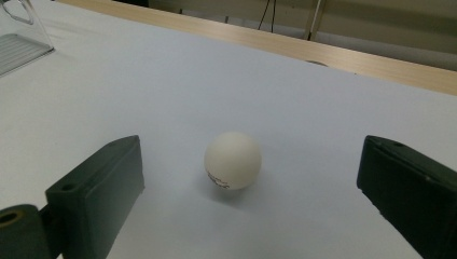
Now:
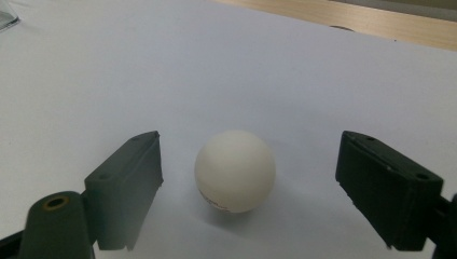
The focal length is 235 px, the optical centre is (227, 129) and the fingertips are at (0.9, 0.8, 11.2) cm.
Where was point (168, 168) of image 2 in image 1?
[179, 162]
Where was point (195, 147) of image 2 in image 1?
[200, 146]
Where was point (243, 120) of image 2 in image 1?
[238, 130]
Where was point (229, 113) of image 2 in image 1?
[226, 124]
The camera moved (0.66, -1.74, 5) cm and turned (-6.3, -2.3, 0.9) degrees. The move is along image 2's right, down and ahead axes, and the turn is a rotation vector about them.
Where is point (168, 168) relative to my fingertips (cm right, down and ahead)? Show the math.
Same point in image 1: (179, 162)
Lens distortion: small
With the camera's turn undone = (179, 162) rotated by (6.3, 2.3, -0.9) degrees = (189, 136)
Shift in y = 136 - 168 = -32 px
Pixels from centre = 136 - 129 = 7 px
Depth = (focal length * move down - pixels from centre * move ahead) / shift = (235 * (-1.74) - 7 * 5) / (-32) = (-408.9 - 35) / (-32) = -443.9 / (-32) = 13.9 cm
Right of the camera = (x - centre x) * depth / focal length = (168 - 227) * 13.9 / 235 = -3.5 cm
Down from the camera = (y - centre y) * depth / focal length = (168 - 129) * 13.9 / 235 = 2.3 cm
From the fingertips = (right, down, depth) - fingertips = (-3.5, 2.3, 13.9) - (0.9, 0.8, 11.2) = (-4.4, 1.5, 2.7) cm
Between the fingers? no
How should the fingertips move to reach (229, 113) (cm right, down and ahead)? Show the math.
Same point in image 1: (226, 124)
Lens distortion: small
With the camera's turn undone = (226, 124) rotated by (6.3, 2.3, -0.9) degrees = (235, 98)
Shift in y = 98 - 113 = -15 px
Pixels from centre = 98 - 129 = -31 px
Depth = (focal length * move down - pixels from centre * move ahead) / shift = (235 * (-1.74) - (-31) * 5) / (-15) = (-408.9 - (-155)) / (-15) = -253.9 / (-15) = 16.9 cm
Right of the camera = (x - centre x) * depth / focal length = (229 - 227) * 16.9 / 235 = 0.1 cm
Down from the camera = (y - centre y) * depth / focal length = (113 - 129) * 16.9 / 235 = -1.2 cm
From the fingertips = (right, down, depth) - fingertips = (0.1, -1.2, 16.9) - (0.9, 0.8, 11.2) = (-0.8, -2.0, 5.7) cm
Between the fingers? no
